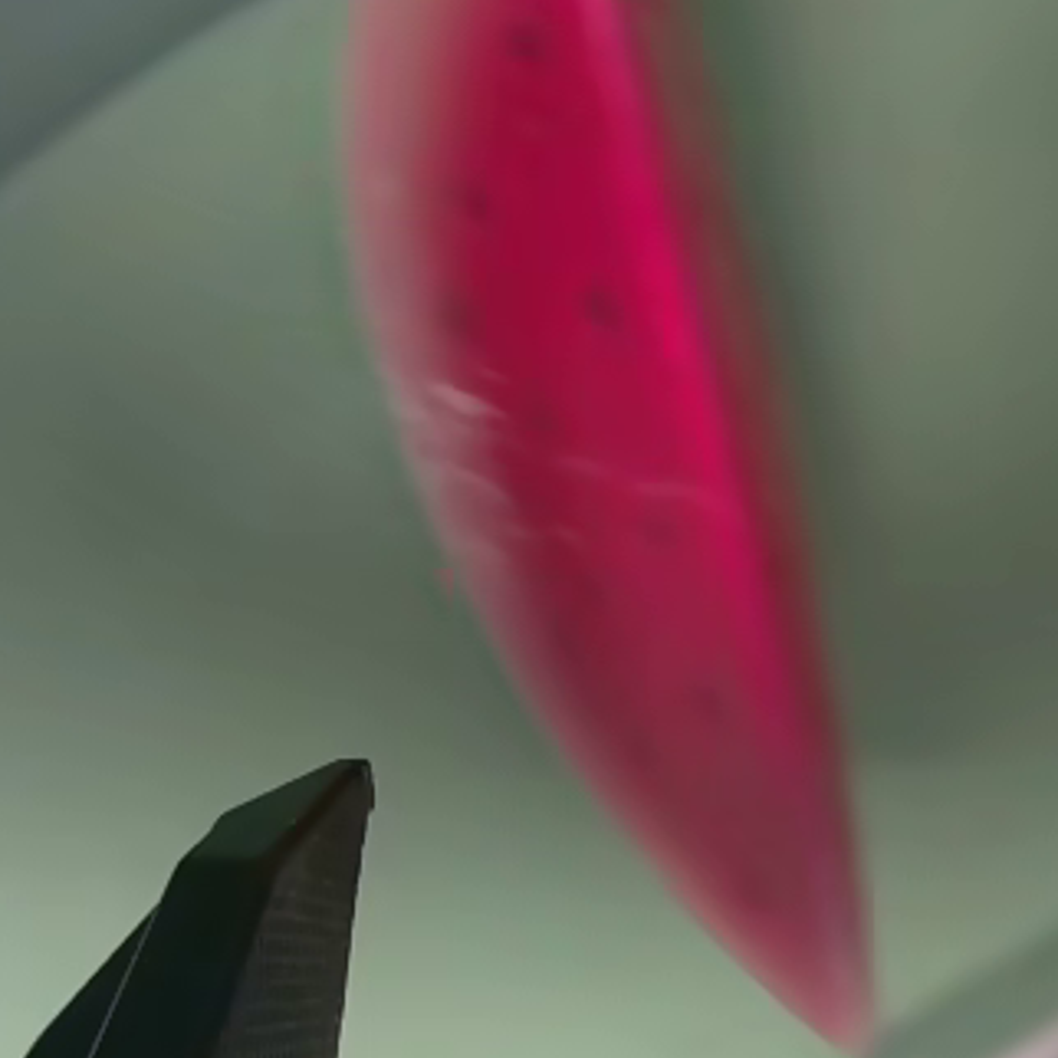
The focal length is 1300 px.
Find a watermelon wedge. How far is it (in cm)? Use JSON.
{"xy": [596, 432], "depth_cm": 17.0}
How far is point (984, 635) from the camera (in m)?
0.198
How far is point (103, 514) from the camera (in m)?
0.161
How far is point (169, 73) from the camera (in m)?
0.145
